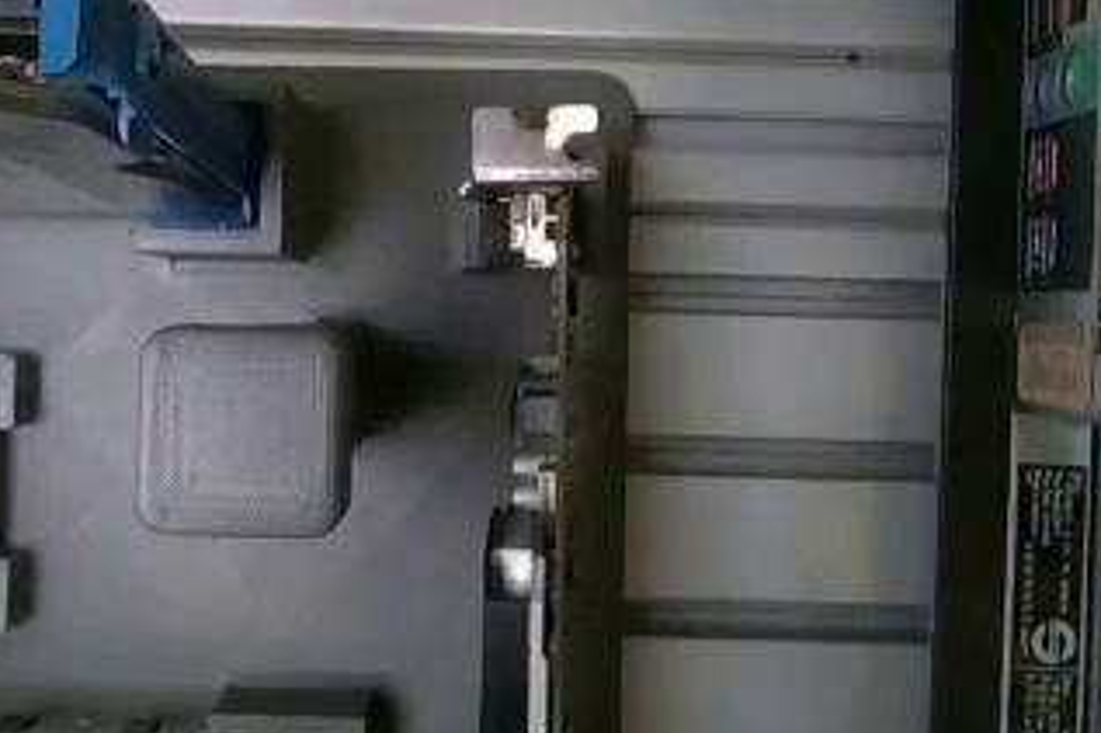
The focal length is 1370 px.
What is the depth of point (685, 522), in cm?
33.4
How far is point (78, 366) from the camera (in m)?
0.33
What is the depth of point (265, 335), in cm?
19.1
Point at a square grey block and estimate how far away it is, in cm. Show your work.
Position in the image: (241, 401)
Opposite edges: (140, 432), (349, 432)
Size in the image = 349 − 140 = 209 px
Real size ≈ 2.9 cm
Depth = focal length × real size / size in the image = 1370 × 2.9 / 209 = 19.0 cm
